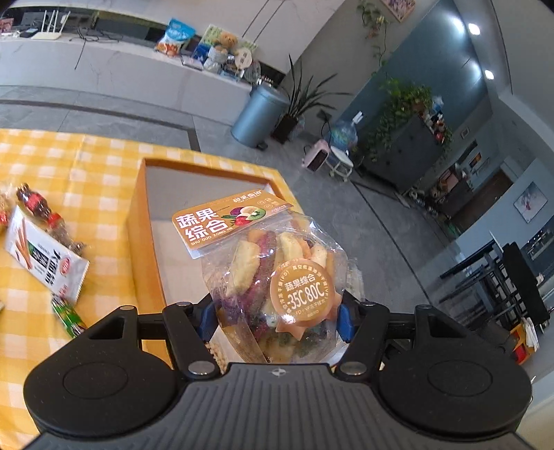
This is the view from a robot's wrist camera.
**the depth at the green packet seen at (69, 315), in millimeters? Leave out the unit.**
186

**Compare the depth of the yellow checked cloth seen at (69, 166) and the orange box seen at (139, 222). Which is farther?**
yellow checked cloth

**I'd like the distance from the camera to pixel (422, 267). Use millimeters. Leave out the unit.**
2048

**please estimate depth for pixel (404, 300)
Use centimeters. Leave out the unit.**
148.9

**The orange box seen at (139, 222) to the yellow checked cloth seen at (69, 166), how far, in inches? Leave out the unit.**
8.5

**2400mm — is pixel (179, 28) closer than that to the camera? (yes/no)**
Yes

